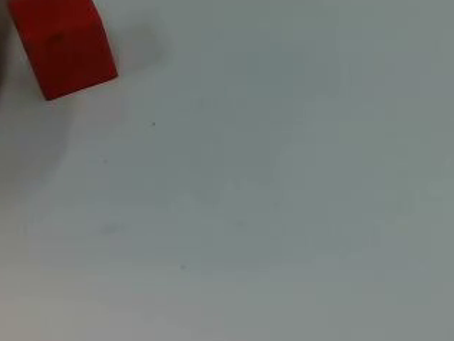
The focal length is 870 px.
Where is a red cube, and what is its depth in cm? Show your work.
Pixel: (65, 38)
Endpoints: (25, 51), (102, 24)
Span in the image = sqrt((102 - 25)**2 + (51 - 24)**2) = 82 px
True span ~ 4.9 cm
Depth = focal length * true span / span in the image = 870 * 4.9 / 82 = 52.0 cm
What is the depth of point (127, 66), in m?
0.583
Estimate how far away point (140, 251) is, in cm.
48.5
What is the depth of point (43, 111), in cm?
55.9
